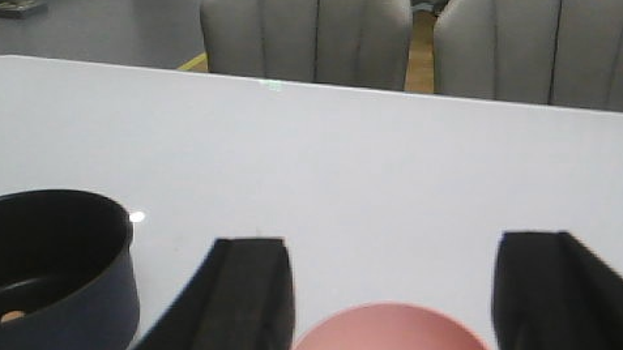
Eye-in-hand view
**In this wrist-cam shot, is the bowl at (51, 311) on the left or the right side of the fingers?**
left

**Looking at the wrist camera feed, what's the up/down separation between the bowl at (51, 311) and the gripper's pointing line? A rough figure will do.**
19 cm down

